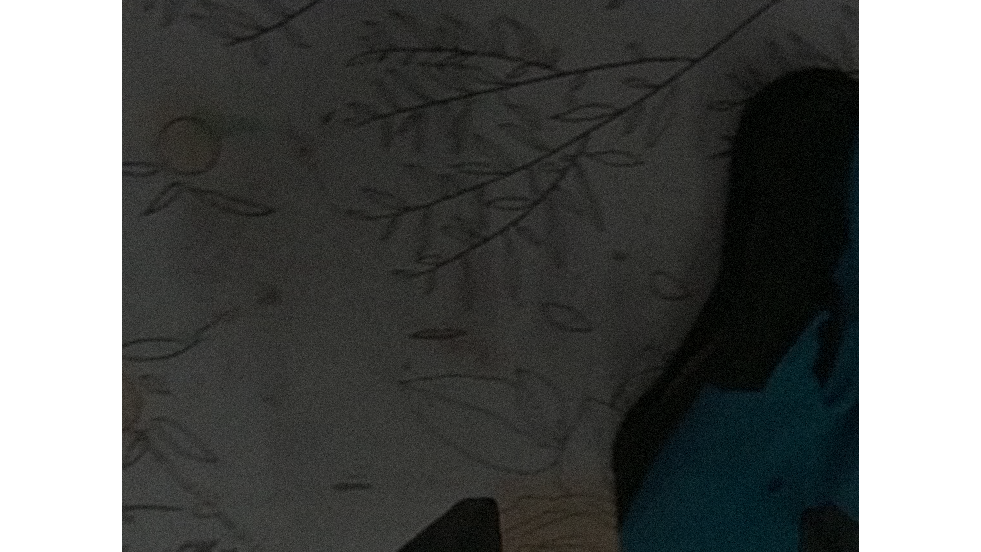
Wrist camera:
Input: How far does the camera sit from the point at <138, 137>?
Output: 6.4in
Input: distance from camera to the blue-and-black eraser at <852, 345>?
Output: 6.1in
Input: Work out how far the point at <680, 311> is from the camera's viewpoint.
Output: 6.4in
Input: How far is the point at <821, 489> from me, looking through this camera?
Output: 6.4in
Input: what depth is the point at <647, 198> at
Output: 6.2in
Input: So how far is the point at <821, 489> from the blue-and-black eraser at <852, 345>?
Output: 0.9in
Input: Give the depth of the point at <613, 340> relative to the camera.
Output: 6.4in
